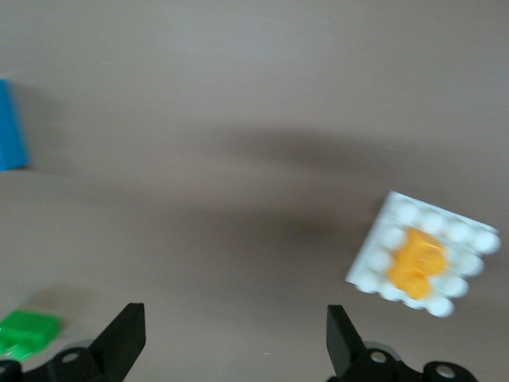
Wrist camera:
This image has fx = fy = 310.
how far forward must the claw go to be level with the green plastic brick
(in centimetres) Just the number. -> 23.4
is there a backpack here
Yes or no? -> no
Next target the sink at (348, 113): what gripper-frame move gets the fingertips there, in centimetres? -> no sink visible
